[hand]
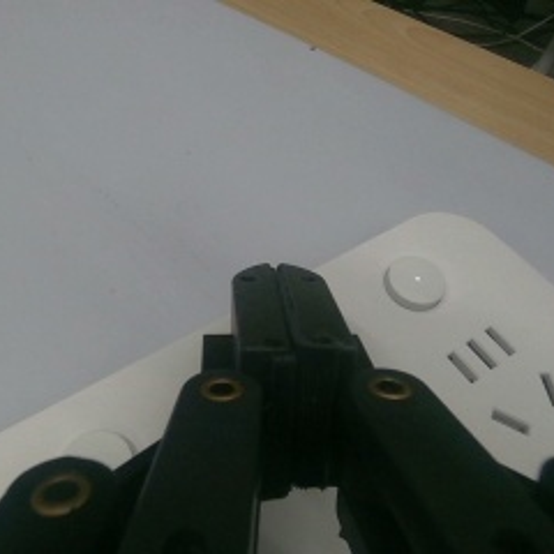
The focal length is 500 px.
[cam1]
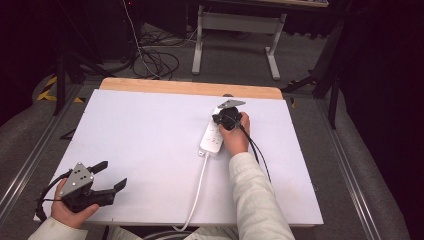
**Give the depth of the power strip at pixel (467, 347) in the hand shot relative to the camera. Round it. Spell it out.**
eleven centimetres

